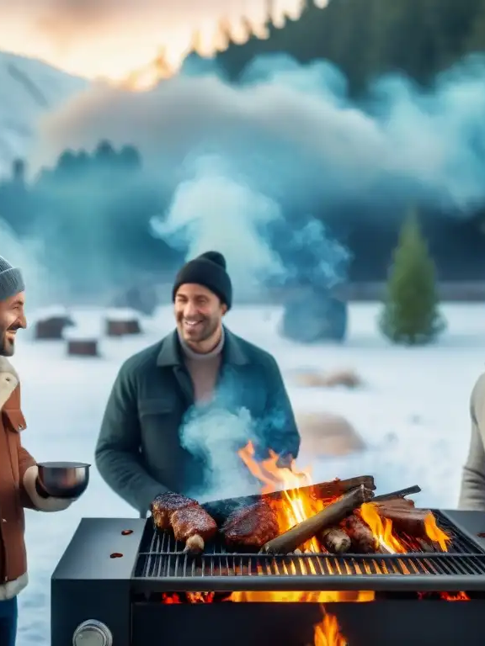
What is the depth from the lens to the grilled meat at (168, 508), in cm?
231.6
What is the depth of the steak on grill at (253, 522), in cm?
215.0
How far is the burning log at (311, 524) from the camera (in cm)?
214.8
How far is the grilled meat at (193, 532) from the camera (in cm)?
217.0
